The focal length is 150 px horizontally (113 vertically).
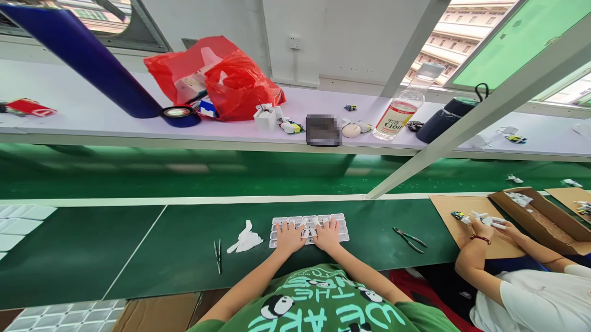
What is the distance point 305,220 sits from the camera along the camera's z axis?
579 millimetres

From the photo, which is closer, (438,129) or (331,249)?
(438,129)

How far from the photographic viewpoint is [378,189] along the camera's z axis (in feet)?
1.910

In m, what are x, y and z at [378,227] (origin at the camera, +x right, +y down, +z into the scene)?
(0.374, 0.368, 0.595)

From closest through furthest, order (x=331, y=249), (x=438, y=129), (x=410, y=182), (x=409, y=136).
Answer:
(x=438, y=129) < (x=409, y=136) < (x=331, y=249) < (x=410, y=182)

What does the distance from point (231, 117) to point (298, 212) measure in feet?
1.712

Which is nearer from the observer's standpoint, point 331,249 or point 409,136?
point 409,136

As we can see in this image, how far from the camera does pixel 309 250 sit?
1.794 ft

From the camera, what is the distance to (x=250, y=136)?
0.374 metres

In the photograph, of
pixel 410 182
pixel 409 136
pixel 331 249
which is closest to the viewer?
pixel 409 136

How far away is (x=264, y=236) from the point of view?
1.990 feet

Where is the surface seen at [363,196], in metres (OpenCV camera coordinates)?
(0.341, 0.205, 0.690)

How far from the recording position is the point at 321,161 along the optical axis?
0.949 metres

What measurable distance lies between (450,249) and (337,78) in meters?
2.226

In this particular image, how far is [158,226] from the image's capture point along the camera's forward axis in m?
0.675

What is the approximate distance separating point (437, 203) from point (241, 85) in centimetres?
104.5

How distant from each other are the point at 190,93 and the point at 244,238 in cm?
62.4

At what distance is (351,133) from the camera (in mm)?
358

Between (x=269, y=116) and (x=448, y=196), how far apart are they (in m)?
1.054

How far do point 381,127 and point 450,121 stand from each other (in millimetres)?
175

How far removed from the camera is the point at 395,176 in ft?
1.564

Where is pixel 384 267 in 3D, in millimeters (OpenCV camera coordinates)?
(325, 500, 477)
